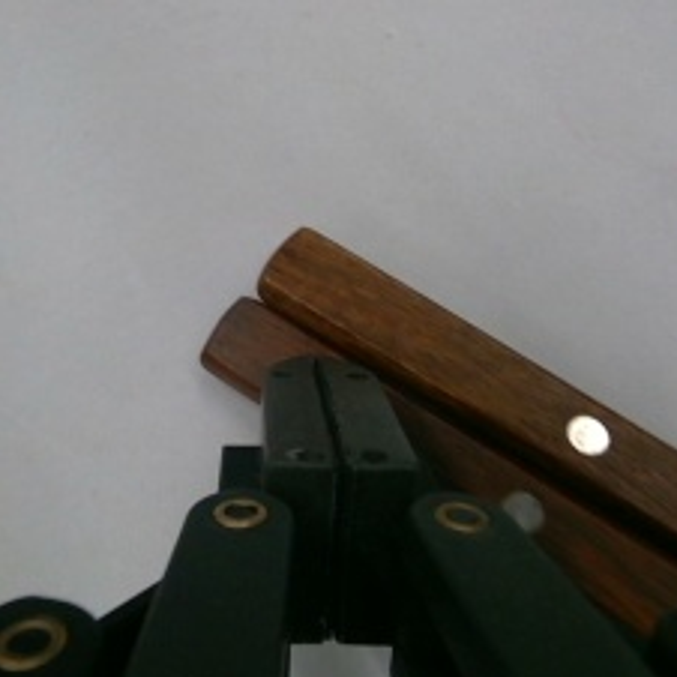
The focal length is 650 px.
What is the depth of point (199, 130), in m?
0.153
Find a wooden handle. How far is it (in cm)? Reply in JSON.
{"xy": [489, 390], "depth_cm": 10.5}
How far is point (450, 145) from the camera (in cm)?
13.9
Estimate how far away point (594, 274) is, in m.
0.122
